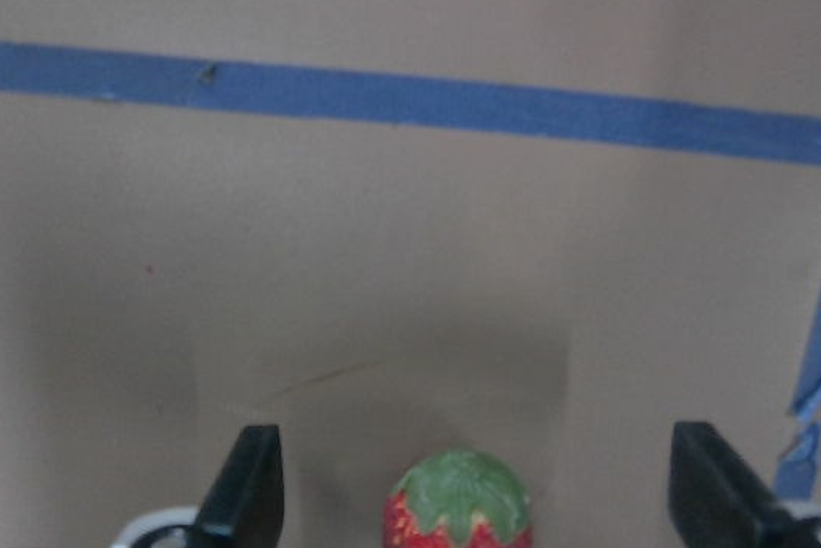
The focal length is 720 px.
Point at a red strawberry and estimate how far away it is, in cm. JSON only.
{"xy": [457, 520], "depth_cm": 14.5}
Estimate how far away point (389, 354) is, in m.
0.16
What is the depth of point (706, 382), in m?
0.16
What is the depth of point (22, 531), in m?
0.17
